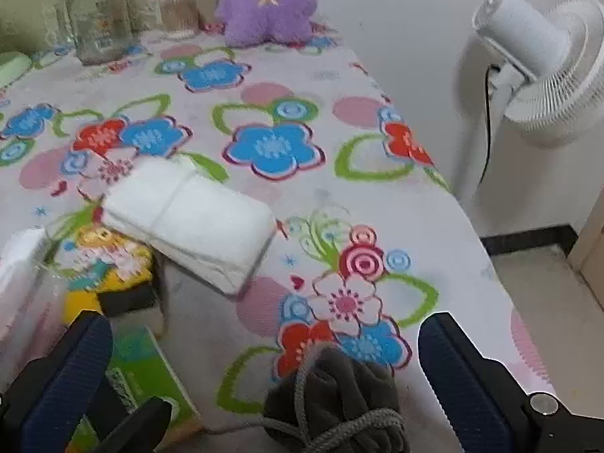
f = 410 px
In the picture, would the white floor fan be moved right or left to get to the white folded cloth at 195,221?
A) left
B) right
A) left
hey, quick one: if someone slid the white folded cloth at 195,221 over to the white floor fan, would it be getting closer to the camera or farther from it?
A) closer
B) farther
B) farther
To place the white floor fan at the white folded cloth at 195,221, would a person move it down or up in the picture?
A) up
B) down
B) down
